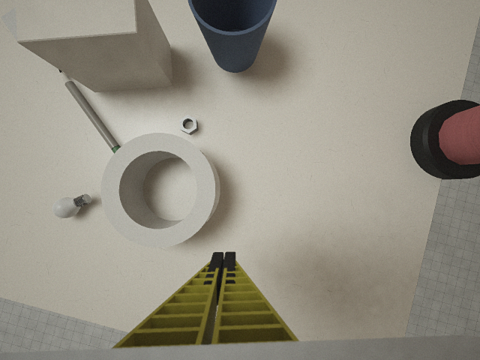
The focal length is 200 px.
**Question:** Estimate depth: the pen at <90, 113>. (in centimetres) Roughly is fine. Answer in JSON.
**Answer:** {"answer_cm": 24}

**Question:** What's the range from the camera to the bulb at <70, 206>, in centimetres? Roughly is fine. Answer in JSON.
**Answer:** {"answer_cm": 23}

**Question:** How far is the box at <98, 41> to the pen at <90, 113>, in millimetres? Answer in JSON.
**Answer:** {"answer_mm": 99}

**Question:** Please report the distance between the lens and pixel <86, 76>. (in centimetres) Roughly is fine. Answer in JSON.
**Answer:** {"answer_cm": 21}

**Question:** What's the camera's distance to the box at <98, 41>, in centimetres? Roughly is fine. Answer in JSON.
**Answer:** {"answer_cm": 17}

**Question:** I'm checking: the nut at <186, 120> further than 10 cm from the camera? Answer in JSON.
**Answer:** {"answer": true}

